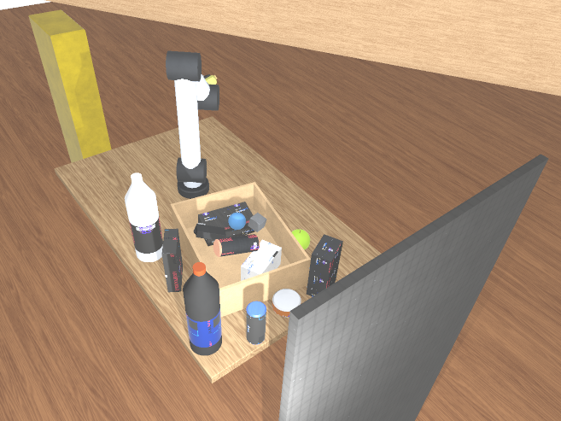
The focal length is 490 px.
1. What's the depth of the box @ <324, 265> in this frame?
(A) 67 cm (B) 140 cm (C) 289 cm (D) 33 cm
B
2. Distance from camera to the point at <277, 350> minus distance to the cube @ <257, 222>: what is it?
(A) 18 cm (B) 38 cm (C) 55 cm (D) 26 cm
C
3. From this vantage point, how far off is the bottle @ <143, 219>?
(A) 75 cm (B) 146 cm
B
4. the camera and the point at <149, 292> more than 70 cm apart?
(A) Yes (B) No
A
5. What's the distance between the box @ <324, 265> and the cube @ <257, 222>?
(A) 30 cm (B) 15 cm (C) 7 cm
A
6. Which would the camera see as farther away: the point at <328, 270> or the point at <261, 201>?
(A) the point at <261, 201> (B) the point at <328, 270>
A
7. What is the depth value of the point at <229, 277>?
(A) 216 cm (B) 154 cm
B
